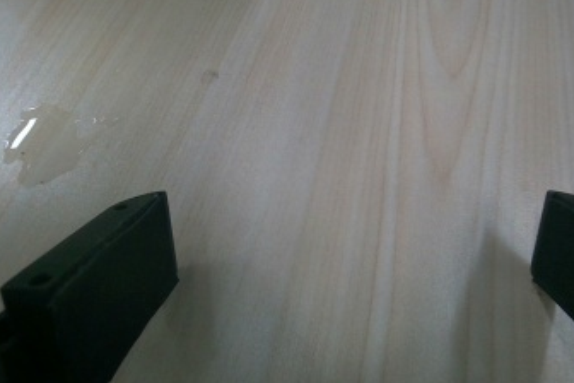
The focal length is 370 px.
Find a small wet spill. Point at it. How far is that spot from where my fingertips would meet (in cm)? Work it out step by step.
Where the fingertips would meet: at (347, 206), depth: about 11.4 cm
Small wet spill: at (45, 142), depth: about 11.4 cm
Ahead = object depth - fingertip depth = 11.4 - 11.4 = 0.0 cm
Right of the fingertips: about -9.4 cm
Down from the fingertips: about -1.9 cm
Straight-line distance = sqrt(ahead^2 + right^2 + down^2) = sqrt(0.0^2 + (-9.4)^2 + (-1.9)^2) = 9.6 cm
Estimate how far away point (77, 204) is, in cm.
10.5
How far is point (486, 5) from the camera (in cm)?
14.4
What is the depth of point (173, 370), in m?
0.086
